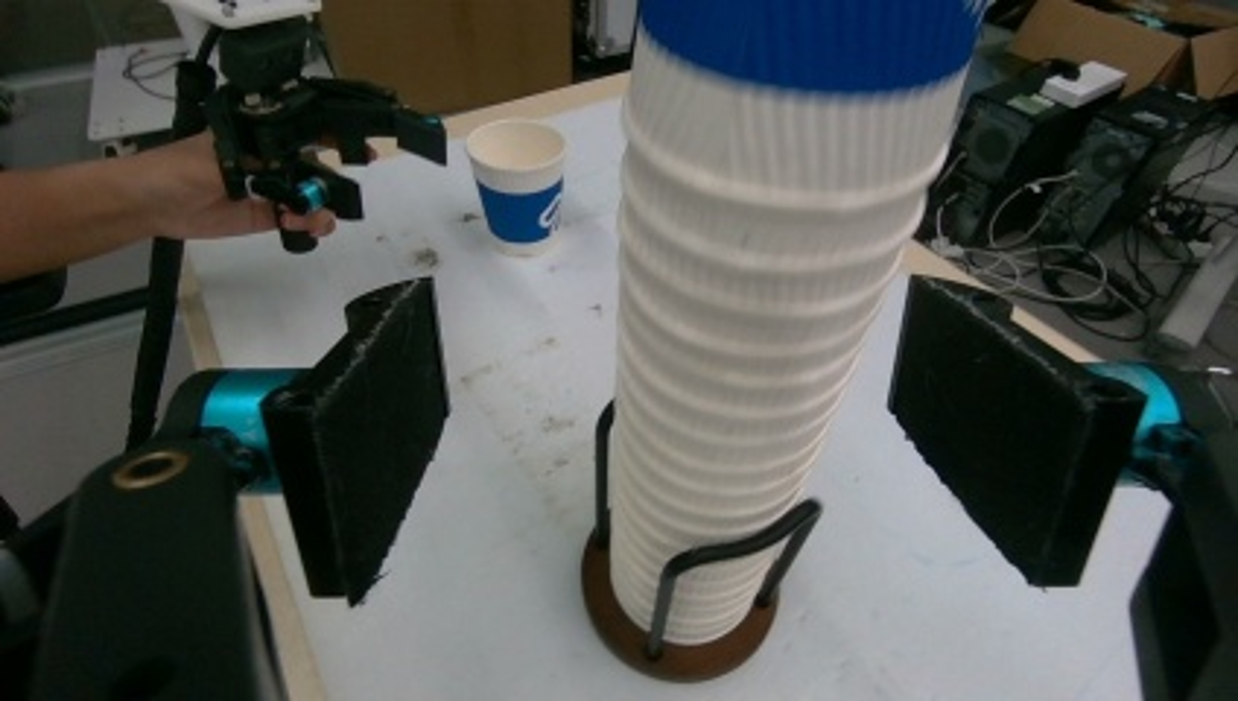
1. How wide is the cup at 518,147, for grasping purposes? Measure in metres.
0.07
2. Now determine: the cardboard box at 465,54 or the cup at 518,147, which is farther from the camera?
cardboard box
3. How much does the cup at 518,147 measure along its longest side? Measure in metres.
0.11
